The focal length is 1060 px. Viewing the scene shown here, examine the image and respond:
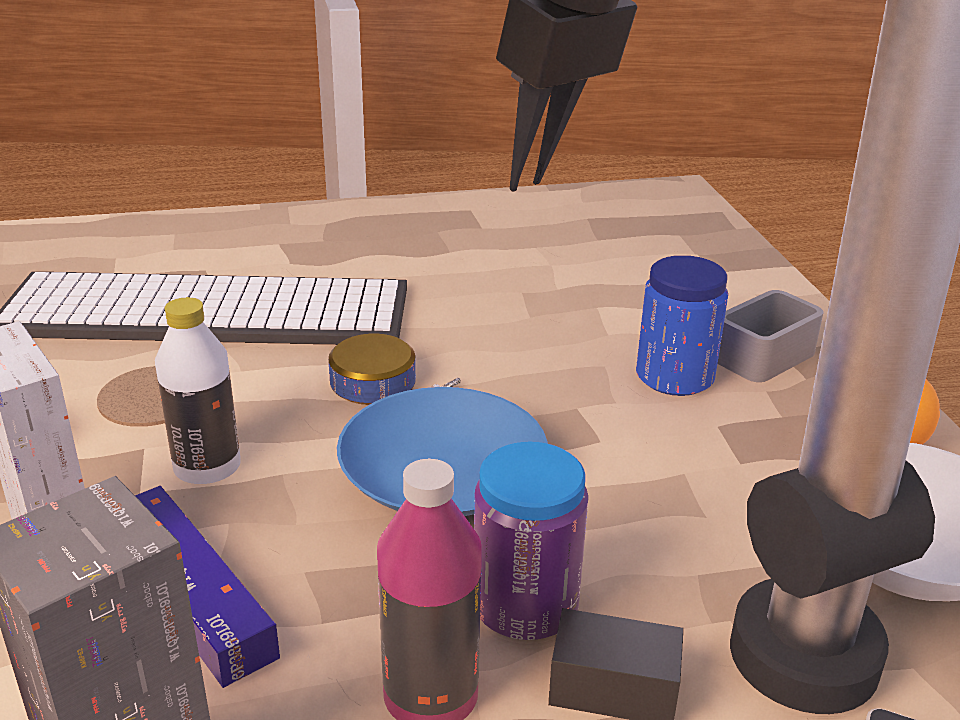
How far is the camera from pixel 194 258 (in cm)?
128.2

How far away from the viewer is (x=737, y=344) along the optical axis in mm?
1064

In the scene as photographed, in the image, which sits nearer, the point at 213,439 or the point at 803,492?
the point at 803,492

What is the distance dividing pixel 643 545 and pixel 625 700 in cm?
17.8

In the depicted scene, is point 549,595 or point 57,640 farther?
point 549,595

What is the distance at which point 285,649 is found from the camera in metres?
0.753

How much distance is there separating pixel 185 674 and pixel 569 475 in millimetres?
283

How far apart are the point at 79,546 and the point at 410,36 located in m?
3.555

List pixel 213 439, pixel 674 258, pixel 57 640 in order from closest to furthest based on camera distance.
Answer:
pixel 57 640
pixel 213 439
pixel 674 258

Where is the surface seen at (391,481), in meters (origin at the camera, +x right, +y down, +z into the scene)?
(-0.076, 0.105, 0.912)

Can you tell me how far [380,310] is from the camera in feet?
3.754

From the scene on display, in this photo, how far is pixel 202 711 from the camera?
592 millimetres

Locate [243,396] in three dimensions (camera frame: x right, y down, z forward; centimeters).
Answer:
(-23.0, 3.6, 102.8)

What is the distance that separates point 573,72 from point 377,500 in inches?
15.76

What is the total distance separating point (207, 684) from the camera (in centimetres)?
72.5

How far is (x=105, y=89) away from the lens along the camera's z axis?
396.6 centimetres

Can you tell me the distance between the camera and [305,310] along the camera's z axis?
45.18 inches
